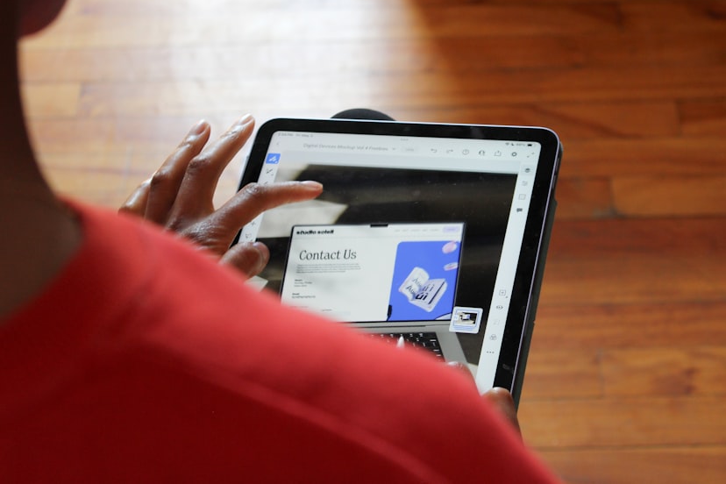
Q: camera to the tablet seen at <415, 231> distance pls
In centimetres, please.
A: Maybe 77.3 centimetres.
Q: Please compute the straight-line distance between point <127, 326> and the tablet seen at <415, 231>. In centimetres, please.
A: roughly 33.9 centimetres
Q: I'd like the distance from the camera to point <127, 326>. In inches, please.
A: About 17.7 inches.
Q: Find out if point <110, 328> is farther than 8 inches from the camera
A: Yes
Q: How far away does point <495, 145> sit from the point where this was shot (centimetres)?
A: I'd estimate 78.6 centimetres.
